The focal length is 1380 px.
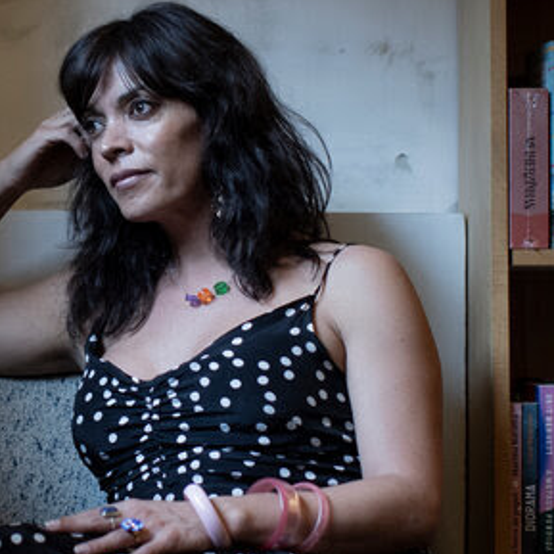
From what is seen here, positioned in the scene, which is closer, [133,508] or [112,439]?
[133,508]

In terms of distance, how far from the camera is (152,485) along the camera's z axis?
1671 mm

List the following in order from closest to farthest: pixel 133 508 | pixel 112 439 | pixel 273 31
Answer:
pixel 133 508
pixel 112 439
pixel 273 31

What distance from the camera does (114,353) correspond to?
1.82m

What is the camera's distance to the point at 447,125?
7.04 feet

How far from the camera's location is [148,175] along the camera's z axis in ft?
5.71

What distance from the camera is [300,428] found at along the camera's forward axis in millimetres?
1675

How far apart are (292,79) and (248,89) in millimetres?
357

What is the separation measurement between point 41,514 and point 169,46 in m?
0.69

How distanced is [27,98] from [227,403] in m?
0.67

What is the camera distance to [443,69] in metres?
2.14

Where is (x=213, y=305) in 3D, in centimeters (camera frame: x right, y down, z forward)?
(-8, 4, 178)

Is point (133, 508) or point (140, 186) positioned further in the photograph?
point (140, 186)

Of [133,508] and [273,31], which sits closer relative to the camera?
[133,508]

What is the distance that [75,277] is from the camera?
6.17 feet

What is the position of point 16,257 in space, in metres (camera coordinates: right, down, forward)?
(-0.39, -0.03, 2.03)

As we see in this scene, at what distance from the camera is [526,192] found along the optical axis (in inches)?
75.2

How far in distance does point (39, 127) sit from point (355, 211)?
20.4 inches

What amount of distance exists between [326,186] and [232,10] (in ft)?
1.10

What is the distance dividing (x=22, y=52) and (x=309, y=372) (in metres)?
0.74

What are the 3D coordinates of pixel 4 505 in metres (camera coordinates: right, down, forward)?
(-0.38, 0.32, 1.93)

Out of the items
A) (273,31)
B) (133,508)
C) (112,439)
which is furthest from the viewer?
(273,31)

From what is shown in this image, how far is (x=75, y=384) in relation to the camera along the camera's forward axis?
6.39 ft
